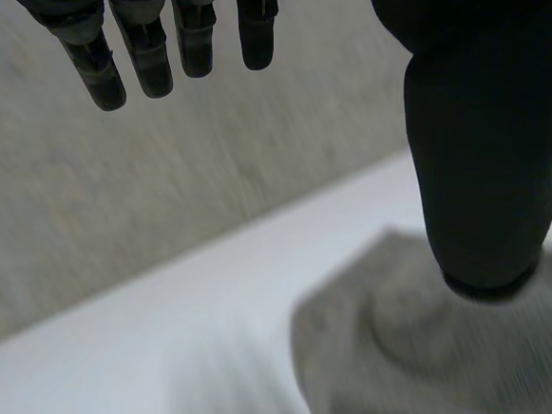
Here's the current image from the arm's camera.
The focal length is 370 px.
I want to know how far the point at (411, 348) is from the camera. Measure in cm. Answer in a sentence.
The point at (411, 348) has a depth from the camera of 34.0 centimeters.
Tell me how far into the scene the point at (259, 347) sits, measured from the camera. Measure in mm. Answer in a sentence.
From where the picture was taken, the point at (259, 347) is about 404 millimeters away.
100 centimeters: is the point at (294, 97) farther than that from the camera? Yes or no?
no
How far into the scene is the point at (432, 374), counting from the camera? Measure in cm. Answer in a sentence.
In this image, the depth of the point at (432, 374) is roughly 31.1 centimeters.
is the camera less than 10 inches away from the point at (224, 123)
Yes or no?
no
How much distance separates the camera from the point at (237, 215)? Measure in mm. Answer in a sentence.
The point at (237, 215) sits 753 millimeters from the camera.
